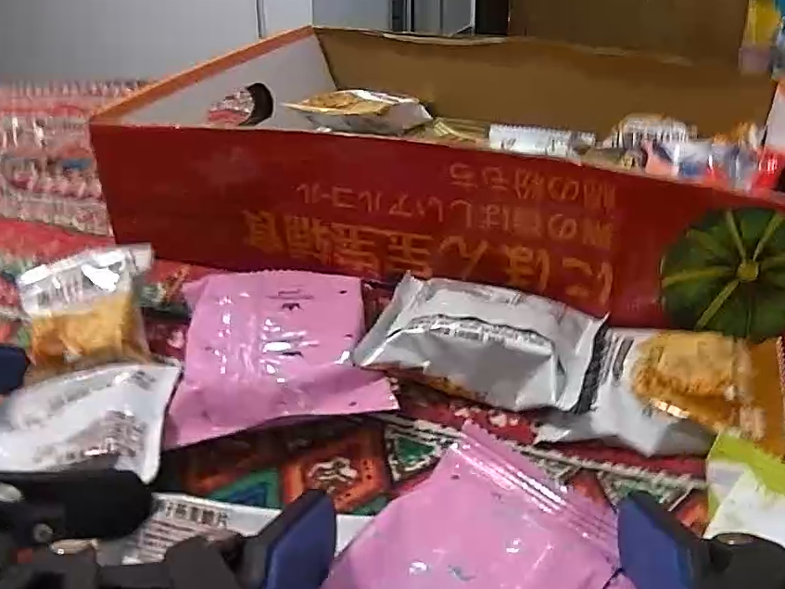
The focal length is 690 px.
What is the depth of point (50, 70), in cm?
288.3
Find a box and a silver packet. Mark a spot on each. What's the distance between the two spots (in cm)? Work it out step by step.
Box: at (634, 248), depth ≈ 23.4 cm
Silver packet: at (505, 348), depth ≈ 21.2 cm
Offset across the image ≈ 5.7 cm
Depth offset = 23.4 - 21.2 = 2.2 cm
Total distance = sqrt(offset across the image^2 + depth offset^2) = sqrt(5.7^2 + 2.2^2) = 6.1 cm
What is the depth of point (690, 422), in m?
0.202
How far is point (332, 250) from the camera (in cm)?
27.0
